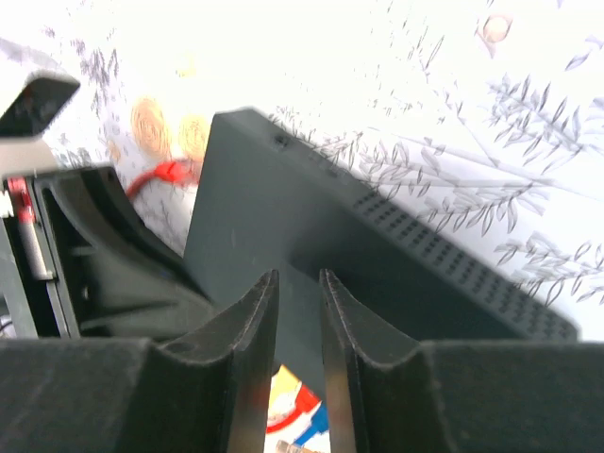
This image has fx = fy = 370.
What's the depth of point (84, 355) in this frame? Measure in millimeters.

I'd estimate 33 millimeters.

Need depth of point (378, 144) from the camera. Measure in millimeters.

Roughly 146 millimeters.

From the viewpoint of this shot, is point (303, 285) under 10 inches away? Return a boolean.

True

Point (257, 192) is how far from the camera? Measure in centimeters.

Roughly 15.8 centimeters from the viewpoint.

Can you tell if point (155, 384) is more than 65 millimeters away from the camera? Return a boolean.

False

